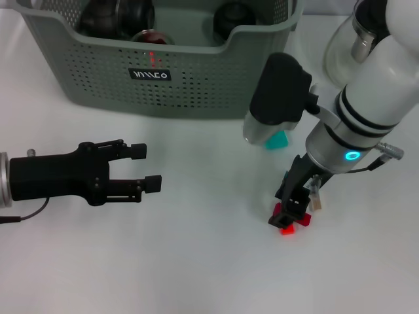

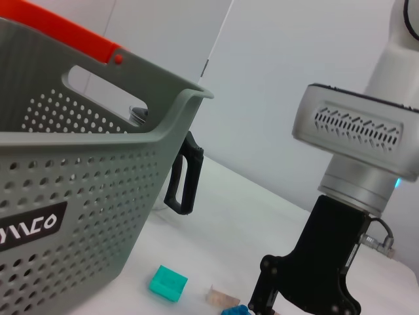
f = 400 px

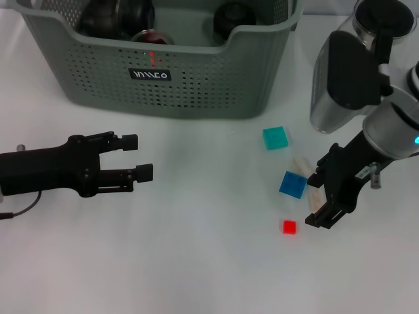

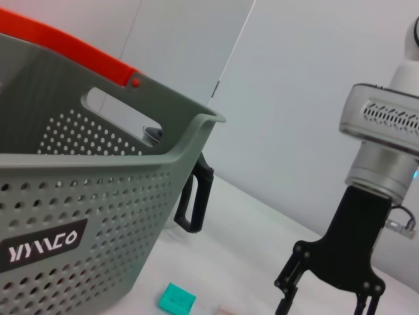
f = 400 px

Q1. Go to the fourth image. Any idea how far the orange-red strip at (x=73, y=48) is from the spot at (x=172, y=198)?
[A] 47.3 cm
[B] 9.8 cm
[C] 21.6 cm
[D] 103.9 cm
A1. [C]

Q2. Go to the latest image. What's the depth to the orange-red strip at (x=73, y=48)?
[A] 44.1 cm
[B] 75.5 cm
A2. [A]

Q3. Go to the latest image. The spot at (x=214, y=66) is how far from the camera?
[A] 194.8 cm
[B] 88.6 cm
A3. [B]

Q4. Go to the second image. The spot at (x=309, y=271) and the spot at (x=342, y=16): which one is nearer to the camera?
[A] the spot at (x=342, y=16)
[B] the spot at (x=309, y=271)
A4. [B]

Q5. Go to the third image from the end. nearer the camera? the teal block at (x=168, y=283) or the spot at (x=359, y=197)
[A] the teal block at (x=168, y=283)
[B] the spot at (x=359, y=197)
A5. [B]

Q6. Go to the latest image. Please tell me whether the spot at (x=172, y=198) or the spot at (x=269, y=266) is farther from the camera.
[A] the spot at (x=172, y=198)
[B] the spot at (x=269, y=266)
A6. [B]

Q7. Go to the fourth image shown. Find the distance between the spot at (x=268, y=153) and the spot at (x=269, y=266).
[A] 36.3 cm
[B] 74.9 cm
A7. [A]

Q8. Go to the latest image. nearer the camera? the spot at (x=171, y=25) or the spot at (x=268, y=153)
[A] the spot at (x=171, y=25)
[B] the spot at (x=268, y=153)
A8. [A]

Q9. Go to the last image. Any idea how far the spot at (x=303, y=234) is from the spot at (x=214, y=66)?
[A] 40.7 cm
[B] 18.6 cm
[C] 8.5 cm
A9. [A]

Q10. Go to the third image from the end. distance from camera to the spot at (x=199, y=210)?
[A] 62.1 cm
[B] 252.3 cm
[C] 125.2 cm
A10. [A]

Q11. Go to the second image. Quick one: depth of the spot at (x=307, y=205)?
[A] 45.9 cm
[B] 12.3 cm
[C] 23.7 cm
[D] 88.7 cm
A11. [D]

